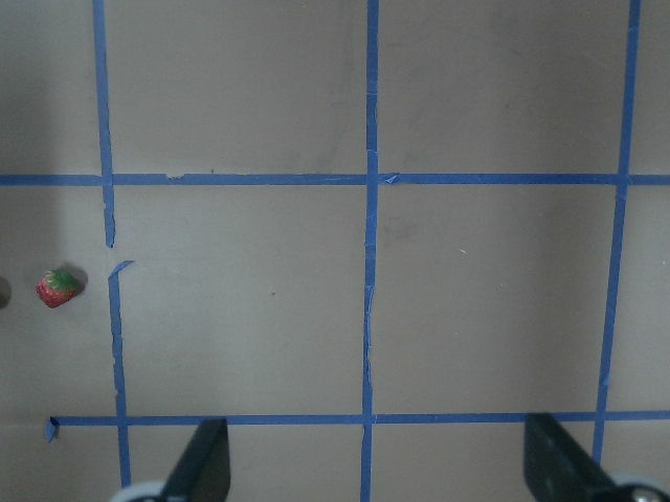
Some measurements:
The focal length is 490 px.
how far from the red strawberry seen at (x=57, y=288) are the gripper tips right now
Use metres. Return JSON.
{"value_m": 0.381}
